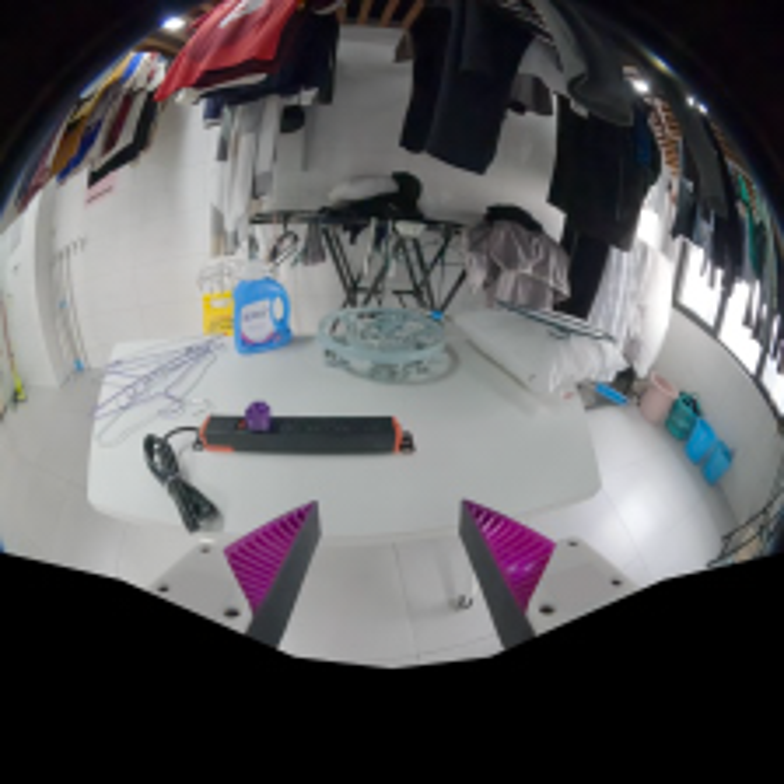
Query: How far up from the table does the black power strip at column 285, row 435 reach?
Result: 0.042 m
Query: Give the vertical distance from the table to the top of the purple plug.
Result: 0.078 m
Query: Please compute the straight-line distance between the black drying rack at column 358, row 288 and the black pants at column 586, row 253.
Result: 1.318 m
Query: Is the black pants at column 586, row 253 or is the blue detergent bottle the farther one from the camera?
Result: the black pants
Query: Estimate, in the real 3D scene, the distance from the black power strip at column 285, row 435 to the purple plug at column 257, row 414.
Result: 0.053 m
